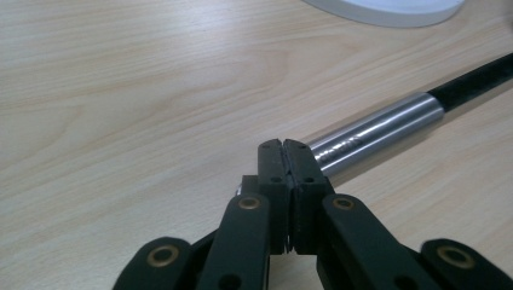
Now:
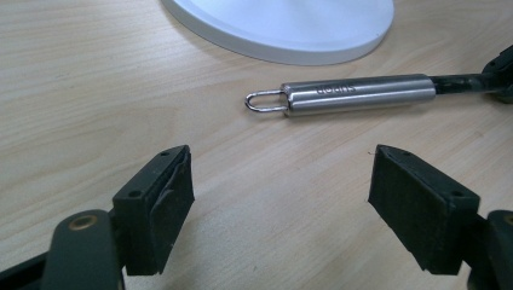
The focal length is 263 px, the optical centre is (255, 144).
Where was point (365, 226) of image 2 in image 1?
[452, 154]
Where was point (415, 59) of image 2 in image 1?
[492, 27]
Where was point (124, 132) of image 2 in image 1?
[248, 67]
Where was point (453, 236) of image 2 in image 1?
on the gripper
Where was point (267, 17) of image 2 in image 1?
out of view
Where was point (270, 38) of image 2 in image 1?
[361, 0]
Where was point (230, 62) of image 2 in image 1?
[324, 20]
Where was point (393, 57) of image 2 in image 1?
[470, 24]
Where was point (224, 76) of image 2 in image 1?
[321, 31]
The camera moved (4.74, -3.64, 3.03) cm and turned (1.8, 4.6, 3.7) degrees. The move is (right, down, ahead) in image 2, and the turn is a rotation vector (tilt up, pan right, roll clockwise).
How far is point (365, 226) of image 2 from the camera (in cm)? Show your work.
In image 1: (452, 154)
Lens distortion: small
Without the rotation = (452, 154) rotated by (-1.8, -4.6, -3.7) degrees = (421, 150)
Disparity in y = 150 − 226 = -76 px
Pixels from centre = 150 − 144 = 6 px
Depth = (focal length × move down − pixels from centre × move ahead) / disparity = (263 × (-3.64) − 6 × 3.03) / (-76) = (-957.32 − 18.18) / (-76) = -975.5 / (-76) = 12.8 cm
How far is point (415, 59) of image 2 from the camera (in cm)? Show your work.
In image 1: (492, 27)
Lens distortion: small
Without the rotation = (492, 27) rotated by (-1.8, -4.6, -3.7) degrees = (447, 31)
Disparity in x = 447 − 415 = 32 px
Pixels from centre = 447 − 255 = 192 px
Depth = (focal length × move right − pixels from centre × move ahead) / disparity = (263 × 4.74 − 192 × 3.03) / 32 = (1246.62 − 581.76) / 32 = 664.86 / 32 = 20.8 cm
